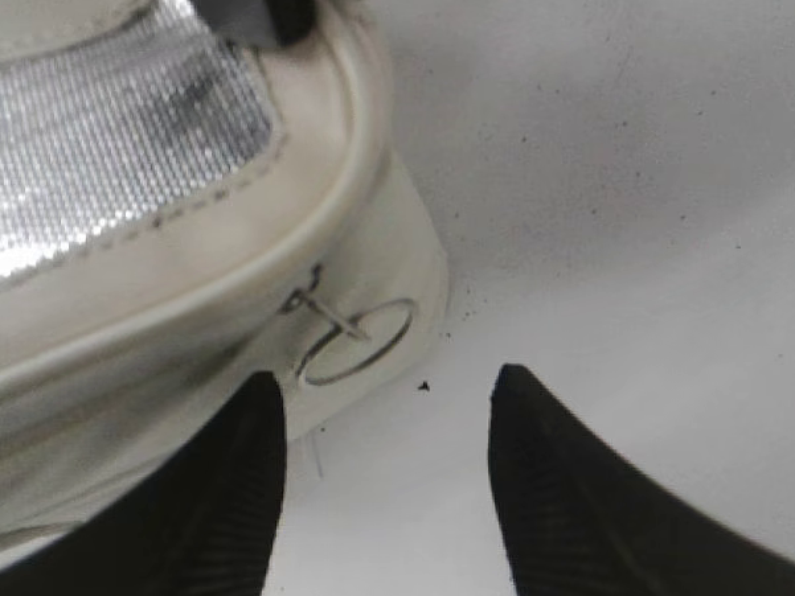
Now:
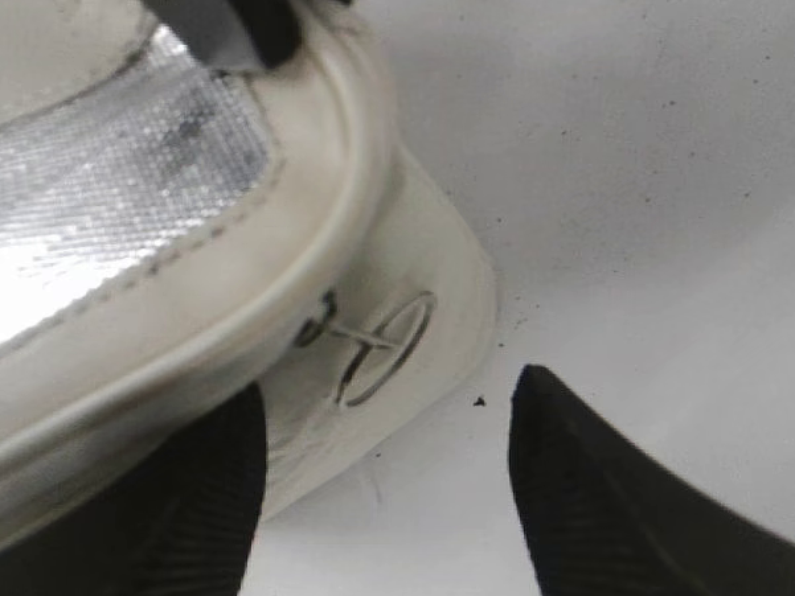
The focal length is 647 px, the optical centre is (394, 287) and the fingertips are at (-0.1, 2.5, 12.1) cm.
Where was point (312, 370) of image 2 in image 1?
[285, 339]
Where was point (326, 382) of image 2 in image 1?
[292, 353]
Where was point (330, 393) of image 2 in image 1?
[293, 364]
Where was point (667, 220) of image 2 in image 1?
[610, 231]
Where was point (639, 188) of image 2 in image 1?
[587, 200]
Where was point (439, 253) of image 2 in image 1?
[407, 238]
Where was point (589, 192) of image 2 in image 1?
[541, 198]
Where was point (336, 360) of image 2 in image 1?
[306, 334]
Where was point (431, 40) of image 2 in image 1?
[407, 33]
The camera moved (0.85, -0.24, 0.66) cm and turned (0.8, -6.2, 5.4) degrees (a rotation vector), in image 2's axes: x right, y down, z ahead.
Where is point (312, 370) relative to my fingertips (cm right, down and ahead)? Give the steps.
In image 1: (285, 339)
Lens distortion: small
With the camera's turn undone = (285, 339) rotated by (-0.8, 6.2, -5.4) degrees = (362, 354)
Parallax in x = 362 − 312 = 50 px
Pixels from centre = 362 − 394 = -32 px
Depth = (focal length × move right − pixels from centre × move ahead) ÷ parallax = (647 × 0.85 − (-32) × 0.66) ÷ 50 = (549.95 − (-21.12)) ÷ 50 = 571.07 ÷ 50 = 11.4 cm
Right of the camera = (x − centre x) × depth ÷ focal length = (312 − 394) × 11.4 ÷ 647 = -1.4 cm
Down from the camera = (y − centre y) × depth ÷ focal length = (370 − 287) × 11.4 ÷ 647 = 1.5 cm
From the fingertips = (right, down, depth) − fingertips = (-1.4, 1.5, 11.4) − (-0.1, 2.5, 12.1) = (-1.3, -1.0, -0.7) cm
Would the fingertips close on that exact spot? maybe
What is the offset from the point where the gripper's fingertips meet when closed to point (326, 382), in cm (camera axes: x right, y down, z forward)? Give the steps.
In image 1: (292, 353)
Lens distortion: small
With the camera's turn undone = (292, 353) rotated by (-0.8, 6.2, -5.4) degrees = (370, 367)
Parallax in x = 370 − 326 = 44 px
Pixels from centre = 370 − 394 = -24 px
Depth = (focal length × move right − pixels from centre × move ahead) ÷ parallax = (647 × 0.85 − (-24) × 0.66) ÷ 44 = (549.95 − (-15.84)) ÷ 44 = 565.79 ÷ 44 = 12.9 cm
Right of the camera = (x − centre x) × depth ÷ focal length = (326 − 394) × 12.9 ÷ 647 = -1.4 cm
Down from the camera = (y − centre y) × depth ÷ focal length = (382 − 287) × 12.9 ÷ 647 = 1.9 cm
From the fingertips = (right, down, depth) − fingertips = (-1.4, 1.9, 12.9) − (-0.1, 2.5, 12.1) = (-1.3, -0.6, 0.8) cm
Would the fingertips close on that exact spot? maybe
